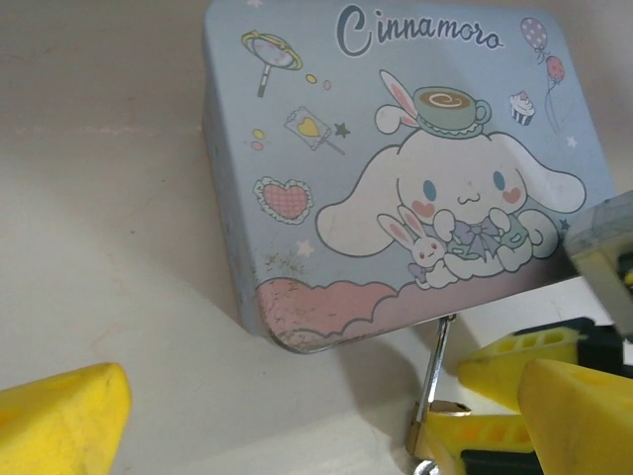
is the camera less than 6 cm away from the pastel cartoon tin near (396, 169)

Nope.

how far away is the shackle near (433, 381) from the camera in this shot
Give it in cm. A rough figure will do.

20 cm.

How far does the point at (487, 439) lie from the point of view of this shot, in cm? A rough figure will do.

15 cm.

What distance is the point at (390, 291) from the camera at, in cm? A rough figure will do.

13 cm.

From where the camera is, is the point at (34, 239) the more distant one compared to the point at (340, 332)?

Yep.

